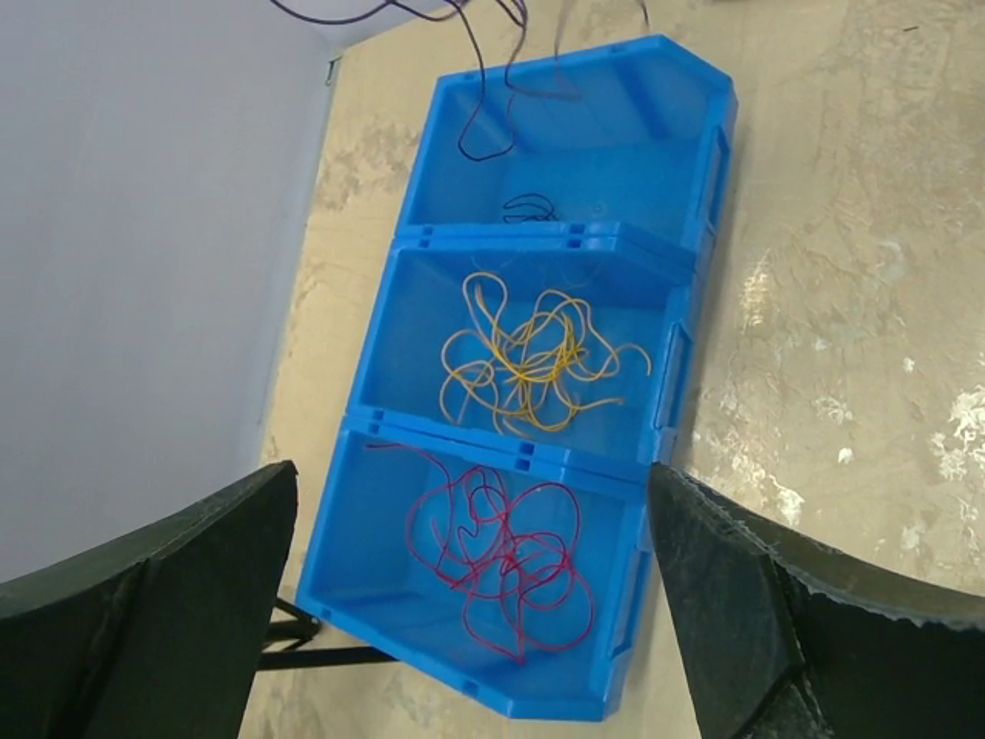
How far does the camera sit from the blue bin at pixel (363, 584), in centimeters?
That's 50.0 cm.

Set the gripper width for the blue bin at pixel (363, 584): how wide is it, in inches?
It measures about 5.9 in.

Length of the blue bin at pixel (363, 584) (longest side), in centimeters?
Around 24.8 cm, longest side.

